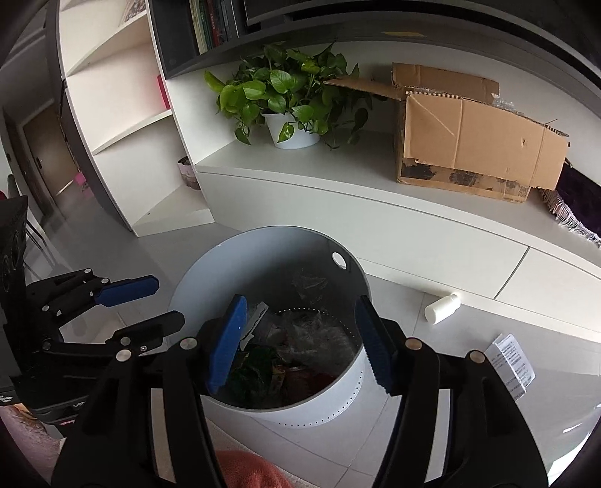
Q: Locate the white bottle and estimate the distance from the camera (cm). (Use "not visible" if it's out of view.)
A: column 441, row 309, 40 cm
Q: Where in the image can you see the round white trash bin? (Use "not visible" if it's out of view.)
A: column 210, row 270
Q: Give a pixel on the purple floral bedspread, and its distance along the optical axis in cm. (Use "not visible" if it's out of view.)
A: not visible
Q: What's the camera's distance to the spot at column 121, row 240? Roughly is fine. Tell me briefly.
A: Roughly 86 cm from the viewpoint.
